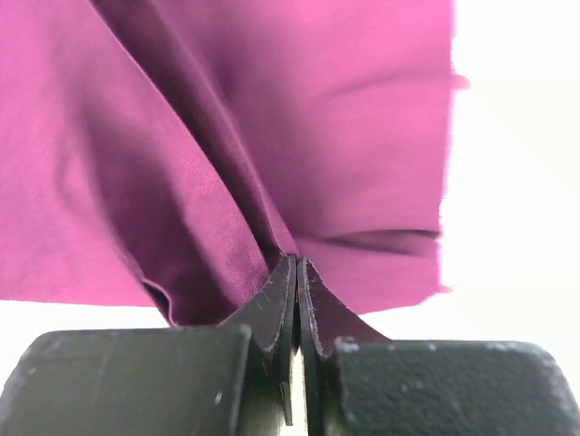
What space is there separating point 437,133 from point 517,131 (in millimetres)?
42

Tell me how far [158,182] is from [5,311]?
0.508 ft

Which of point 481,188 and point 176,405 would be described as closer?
point 176,405

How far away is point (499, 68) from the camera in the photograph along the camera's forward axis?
6.96 inches

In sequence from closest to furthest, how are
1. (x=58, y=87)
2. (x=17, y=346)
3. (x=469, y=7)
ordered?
1. (x=469, y=7)
2. (x=58, y=87)
3. (x=17, y=346)

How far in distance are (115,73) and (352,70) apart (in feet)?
0.40

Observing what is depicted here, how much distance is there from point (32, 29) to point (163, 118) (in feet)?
0.25

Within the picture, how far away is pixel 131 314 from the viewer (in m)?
0.25

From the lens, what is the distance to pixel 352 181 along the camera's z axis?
0.20m

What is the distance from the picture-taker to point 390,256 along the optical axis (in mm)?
208

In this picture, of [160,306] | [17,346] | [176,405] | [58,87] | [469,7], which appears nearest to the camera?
[176,405]

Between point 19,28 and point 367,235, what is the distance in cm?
20.9

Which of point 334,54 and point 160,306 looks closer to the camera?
point 334,54

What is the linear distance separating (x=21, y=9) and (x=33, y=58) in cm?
2.2

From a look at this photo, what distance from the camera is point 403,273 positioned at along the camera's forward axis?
0.698ft

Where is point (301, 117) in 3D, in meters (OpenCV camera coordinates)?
(0.006, -0.052, 0.191)

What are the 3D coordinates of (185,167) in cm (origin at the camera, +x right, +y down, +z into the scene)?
(-5.6, -2.7, 19.9)

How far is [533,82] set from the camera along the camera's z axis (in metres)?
0.18

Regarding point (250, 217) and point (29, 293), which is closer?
point (250, 217)

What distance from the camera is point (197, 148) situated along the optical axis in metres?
0.20

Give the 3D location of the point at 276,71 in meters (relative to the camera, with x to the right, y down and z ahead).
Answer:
(-0.006, -0.073, 0.185)

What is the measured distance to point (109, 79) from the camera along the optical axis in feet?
0.64

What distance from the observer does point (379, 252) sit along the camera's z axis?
0.685 ft
